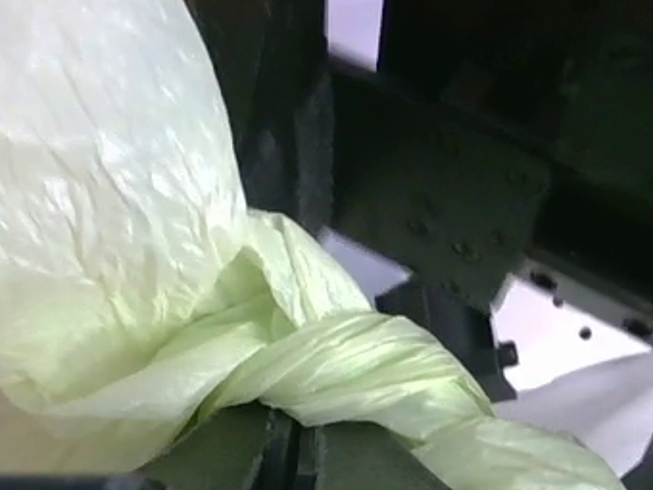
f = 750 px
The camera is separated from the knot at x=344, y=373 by 11 centimetres.
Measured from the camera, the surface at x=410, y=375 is 11 centimetres away.
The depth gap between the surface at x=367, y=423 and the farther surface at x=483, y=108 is 3 centimetres.
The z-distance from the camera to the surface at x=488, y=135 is 12 centimetres.
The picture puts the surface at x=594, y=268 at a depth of 14 centimetres.
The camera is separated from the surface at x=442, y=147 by 13 centimetres.
